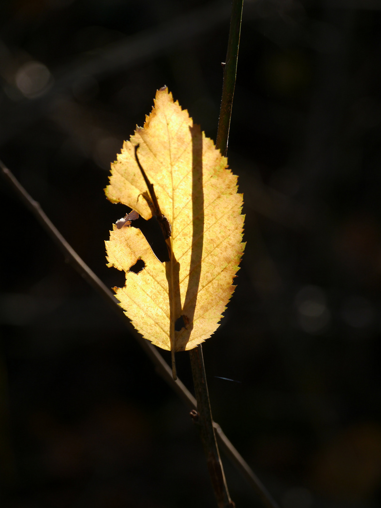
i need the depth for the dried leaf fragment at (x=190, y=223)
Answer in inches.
5.4in

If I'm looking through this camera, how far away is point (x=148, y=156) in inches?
5.2in

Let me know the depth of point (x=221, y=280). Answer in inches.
5.4in

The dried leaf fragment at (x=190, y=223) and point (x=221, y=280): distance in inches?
0.7in

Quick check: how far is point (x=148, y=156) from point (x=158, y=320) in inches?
1.7in

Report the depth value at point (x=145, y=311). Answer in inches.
5.6in

